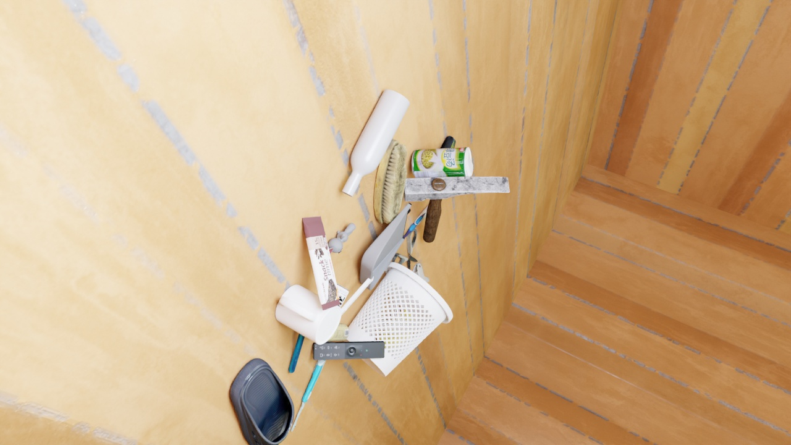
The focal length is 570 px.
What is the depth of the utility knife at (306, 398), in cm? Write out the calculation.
Edge pixels: (322, 360), (291, 431)
Actual span parallel to the image plane: about 16.9 cm
Span in pixels = sqrt((322 - 291)^2 + (431 - 360)^2) = 77 px
Depth = focal length * actual span / span in pixels = 570 * 16.9 / 77 = 125.1 cm
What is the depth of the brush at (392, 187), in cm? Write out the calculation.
Edge pixels: (397, 140), (384, 224)
Actual span parallel to the image plane: about 17.0 cm
Span in pixels = sqrt((397 - 384)^2 + (224 - 140)^2) = 85 px
Depth = focal length * actual span / span in pixels = 570 * 17.0 / 85 = 114.0 cm
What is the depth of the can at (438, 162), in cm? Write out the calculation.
Edge pixels: (411, 163), (473, 161)
Actual span parallel to the image plane: about 13.2 cm
Span in pixels = sqrt((473 - 411)^2 + (163 - 161)^2) = 62 px
Depth = focal length * actual span / span in pixels = 570 * 13.2 / 62 = 121.4 cm
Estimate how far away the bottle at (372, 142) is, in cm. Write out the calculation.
Edge pixels: (399, 92), (346, 194)
Actual span parallel to the image plane: about 20.2 cm
Span in pixels = sqrt((399 - 346)^2 + (194 - 92)^2) = 115 px
Depth = focal length * actual span / span in pixels = 570 * 20.2 / 115 = 100.1 cm
